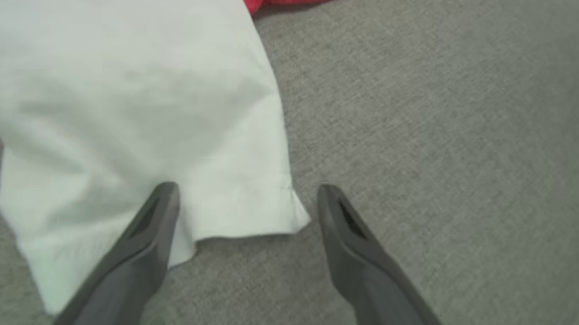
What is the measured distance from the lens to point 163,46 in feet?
0.310

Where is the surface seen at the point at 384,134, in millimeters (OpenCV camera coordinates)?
(34, -10, 131)

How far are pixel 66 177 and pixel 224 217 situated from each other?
0.042m

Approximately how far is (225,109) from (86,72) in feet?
0.126

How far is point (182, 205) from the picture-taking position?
93mm

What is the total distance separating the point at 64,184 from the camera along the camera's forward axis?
0.257ft

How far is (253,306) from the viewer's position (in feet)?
0.298

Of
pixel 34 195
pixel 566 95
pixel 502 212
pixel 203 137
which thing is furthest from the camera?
pixel 566 95

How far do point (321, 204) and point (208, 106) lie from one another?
4.3cm

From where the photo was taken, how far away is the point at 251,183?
0.320 ft

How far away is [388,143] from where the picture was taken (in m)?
0.129

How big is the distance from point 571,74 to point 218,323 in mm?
209

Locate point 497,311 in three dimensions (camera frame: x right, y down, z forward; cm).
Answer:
(6.7, 4.8, 11.8)

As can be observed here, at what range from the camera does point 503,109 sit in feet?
0.523

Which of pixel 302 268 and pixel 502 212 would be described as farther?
pixel 502 212

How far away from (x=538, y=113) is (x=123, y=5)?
174 mm

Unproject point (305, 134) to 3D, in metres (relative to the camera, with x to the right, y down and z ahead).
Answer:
(0.005, -0.010, 0.120)

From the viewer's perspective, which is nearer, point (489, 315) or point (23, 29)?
point (23, 29)

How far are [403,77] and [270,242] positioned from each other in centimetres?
9.1

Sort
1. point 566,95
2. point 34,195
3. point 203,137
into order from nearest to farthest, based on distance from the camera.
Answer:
point 34,195 < point 203,137 < point 566,95

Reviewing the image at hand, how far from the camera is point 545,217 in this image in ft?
0.467

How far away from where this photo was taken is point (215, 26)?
0.107 metres

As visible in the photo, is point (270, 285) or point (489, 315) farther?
point (489, 315)
